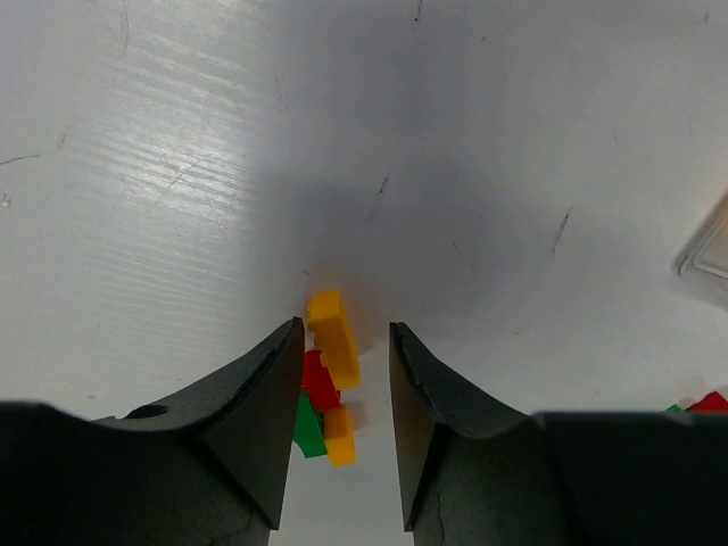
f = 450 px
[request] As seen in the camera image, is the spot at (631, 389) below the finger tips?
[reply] yep
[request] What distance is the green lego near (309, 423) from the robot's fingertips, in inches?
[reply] roughly 1.7 in
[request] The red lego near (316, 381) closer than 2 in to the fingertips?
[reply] yep
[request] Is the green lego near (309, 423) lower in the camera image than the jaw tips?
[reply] yep
